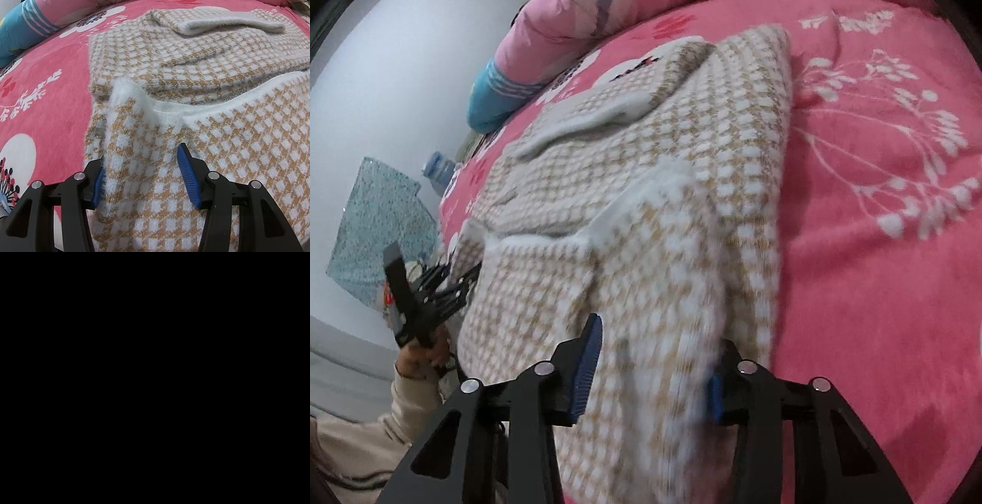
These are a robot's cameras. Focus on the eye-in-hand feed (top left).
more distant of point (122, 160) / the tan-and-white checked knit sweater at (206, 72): The tan-and-white checked knit sweater at (206, 72)
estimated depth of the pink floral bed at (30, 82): 23.2 cm
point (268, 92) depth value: 11.2 cm
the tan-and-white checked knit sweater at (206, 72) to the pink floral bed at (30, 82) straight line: 33.6 cm
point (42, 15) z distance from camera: 32.1 cm
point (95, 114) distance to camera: 12.8 cm
